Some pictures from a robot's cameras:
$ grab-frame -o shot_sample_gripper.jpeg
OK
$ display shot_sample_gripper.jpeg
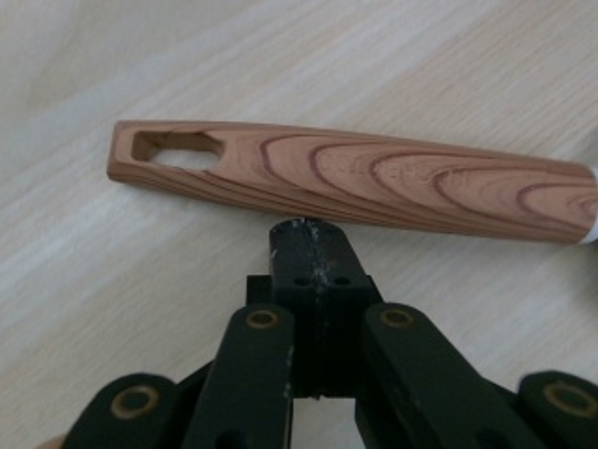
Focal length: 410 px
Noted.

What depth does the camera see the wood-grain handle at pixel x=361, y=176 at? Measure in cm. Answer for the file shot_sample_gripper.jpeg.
11.4 cm

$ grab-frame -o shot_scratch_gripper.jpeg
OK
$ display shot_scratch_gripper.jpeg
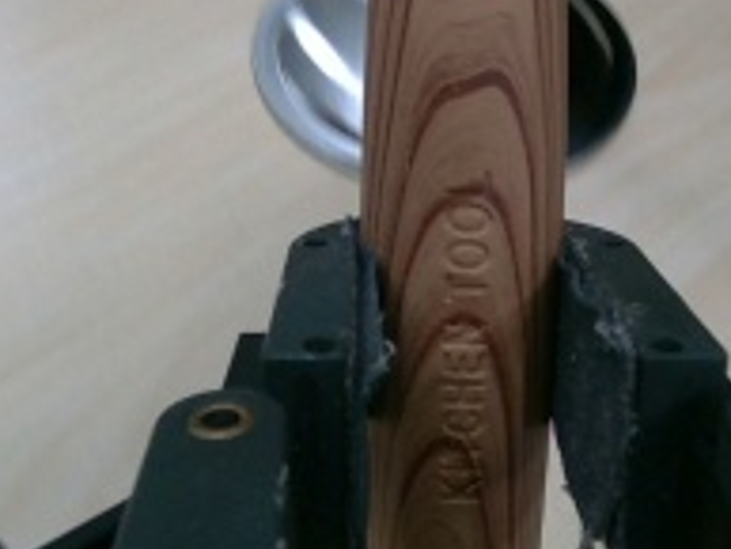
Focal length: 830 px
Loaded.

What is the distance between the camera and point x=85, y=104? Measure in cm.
28.6 cm

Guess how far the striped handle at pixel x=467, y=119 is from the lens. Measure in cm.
8.9 cm

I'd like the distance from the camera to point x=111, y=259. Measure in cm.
25.4 cm

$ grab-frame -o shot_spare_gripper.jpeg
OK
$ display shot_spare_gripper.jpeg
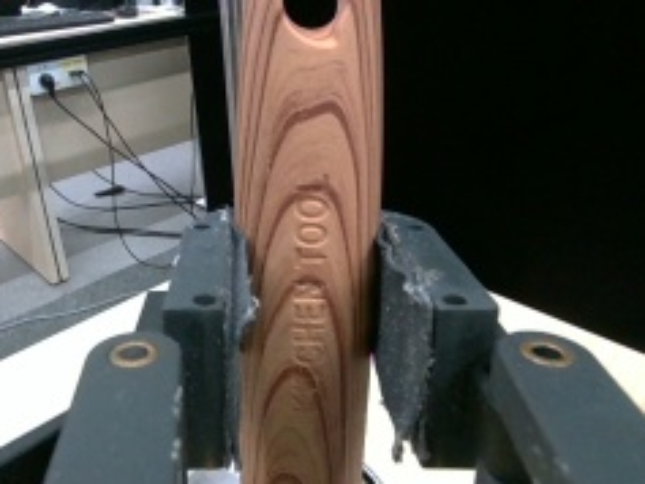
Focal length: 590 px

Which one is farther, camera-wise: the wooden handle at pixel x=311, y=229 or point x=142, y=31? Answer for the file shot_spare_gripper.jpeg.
point x=142, y=31

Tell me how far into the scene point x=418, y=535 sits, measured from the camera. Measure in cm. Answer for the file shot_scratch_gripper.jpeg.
10.1 cm

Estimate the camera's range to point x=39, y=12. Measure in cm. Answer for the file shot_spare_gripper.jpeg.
161.1 cm

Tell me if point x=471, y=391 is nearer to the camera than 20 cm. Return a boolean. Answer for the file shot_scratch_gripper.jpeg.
true

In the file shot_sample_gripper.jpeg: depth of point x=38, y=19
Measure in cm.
11.0 cm

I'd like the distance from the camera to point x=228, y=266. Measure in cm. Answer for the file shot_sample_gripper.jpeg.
11.4 cm

